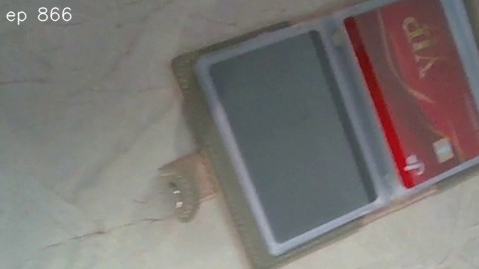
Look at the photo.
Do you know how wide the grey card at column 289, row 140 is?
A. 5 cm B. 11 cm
A.
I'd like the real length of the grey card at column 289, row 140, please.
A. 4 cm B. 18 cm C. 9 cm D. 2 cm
C.
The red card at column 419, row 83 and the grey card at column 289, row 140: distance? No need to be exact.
7 cm
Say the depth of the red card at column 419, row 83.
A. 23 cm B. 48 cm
A.
